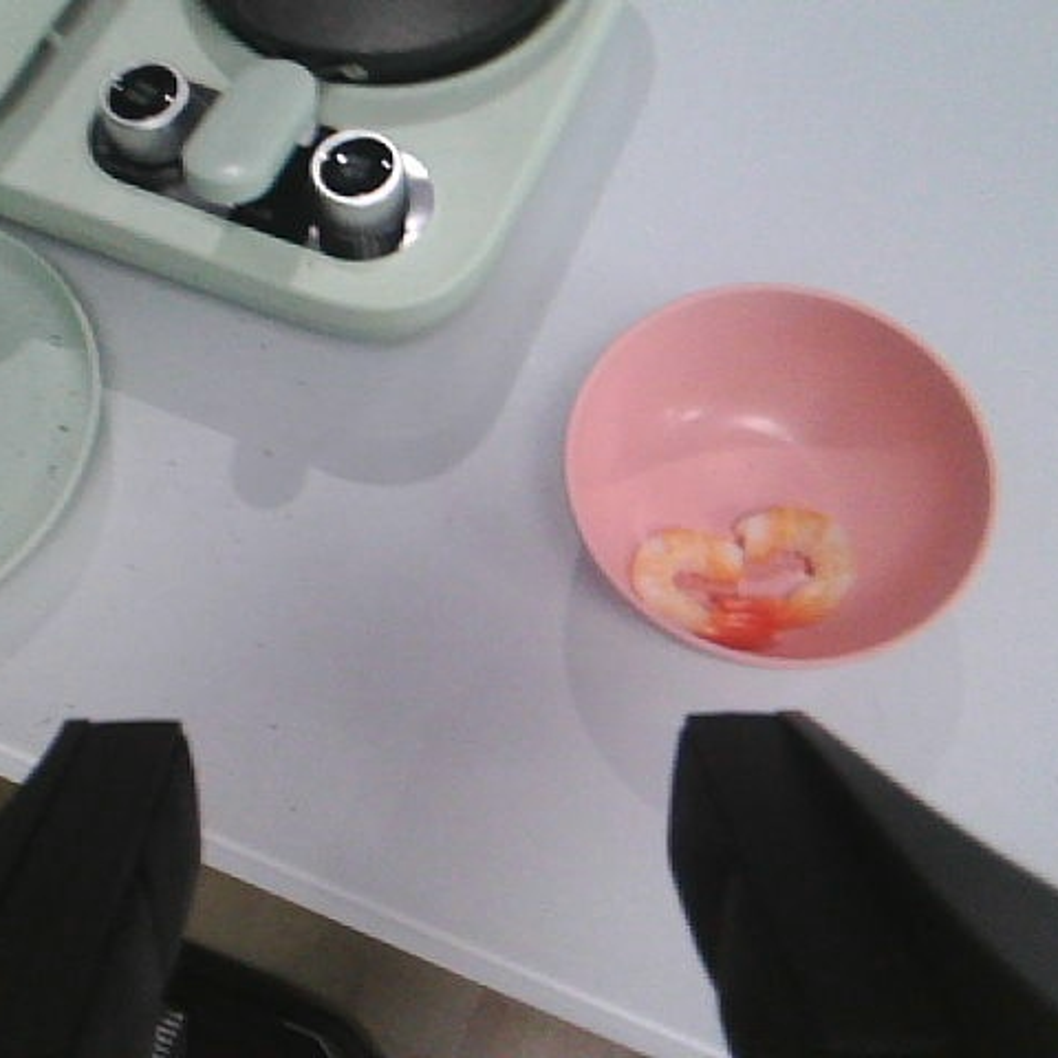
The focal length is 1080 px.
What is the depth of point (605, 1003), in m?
0.346
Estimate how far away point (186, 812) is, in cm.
10.8
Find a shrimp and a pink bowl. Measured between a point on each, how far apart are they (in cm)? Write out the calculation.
Shrimp: pixel (746, 578), depth ≈ 38.1 cm
Pink bowl: pixel (814, 397), depth ≈ 39.1 cm
Difference across the image ≈ 7.0 cm
Depth difference = 39.1 − 38.1 = 1.0 cm
Total distance = √(difference across the image² + depth difference²) = √(7.0² + 1.0²) = 7.1 cm
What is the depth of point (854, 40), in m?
0.482
